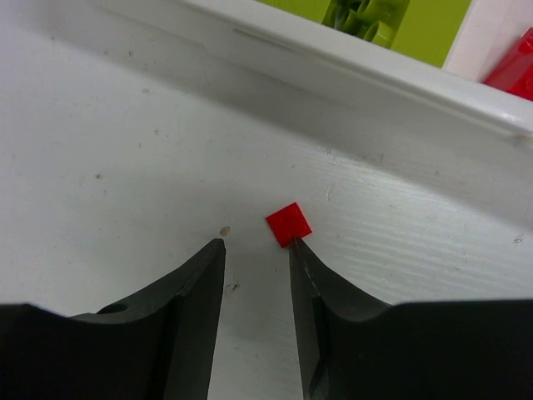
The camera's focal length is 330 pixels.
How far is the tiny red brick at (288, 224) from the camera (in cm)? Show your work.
Real size: about 1.6 cm
Endpoints: (273, 233), (304, 217)
Size in pixels = sqrt((304 - 273)^2 + (233 - 217)^2) = 35 px
Depth = focal length * real size / size in pixels = 330 * 1.6 / 35 = 15.1 cm
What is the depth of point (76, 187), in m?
0.166
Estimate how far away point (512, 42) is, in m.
0.136
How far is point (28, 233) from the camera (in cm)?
17.0
